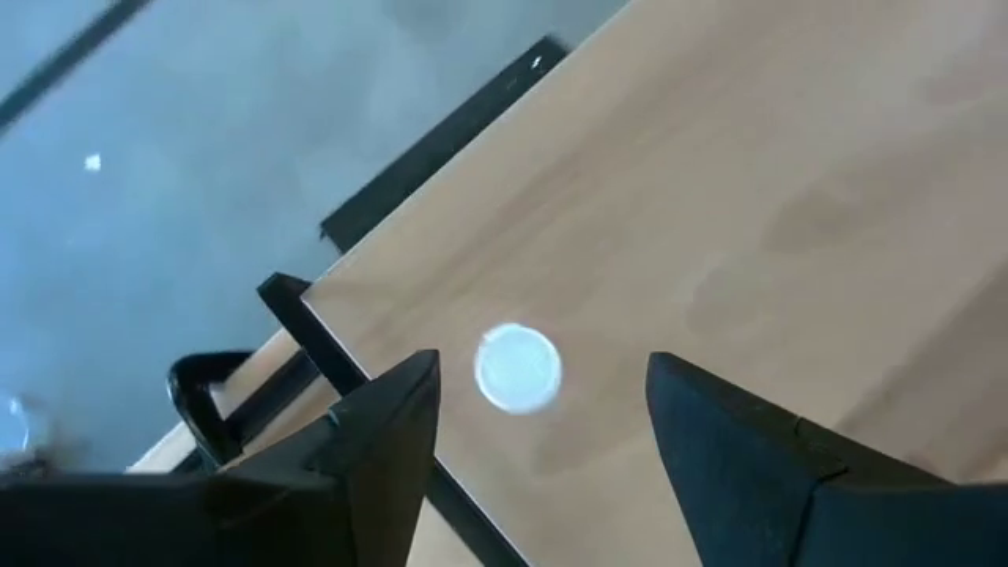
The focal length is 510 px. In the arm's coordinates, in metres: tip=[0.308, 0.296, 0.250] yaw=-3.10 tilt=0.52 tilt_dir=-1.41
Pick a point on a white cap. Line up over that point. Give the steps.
White cap: at (520, 370)
Where the gripper would land: (550, 374)
Offset right in the picture: about -0.013 m
Offset up in the picture: about 0.002 m
Picture right, in the arm's axes = (cos(yaw), sin(yaw)) = (cos(-3.10), sin(-3.10)) = (-0.999, -0.042)
Picture up, in the arm's axes = (-sin(yaw), cos(yaw)) = (0.042, -0.999)
Move = offset right * picture right + offset up * picture up = -0.013 * (-0.999, -0.042) + 0.002 * (0.042, -0.999) = (0.013, -0.001) m
New position = tip + move = (0.308, 0.296) + (0.013, -0.001) = (0.321, 0.295) m
Length of the move = sqrt(0.013^2 + (-0.001)^2) = 0.013 m
Lined up already (within 0.02 m)? 0.013 < 0.02, so yes
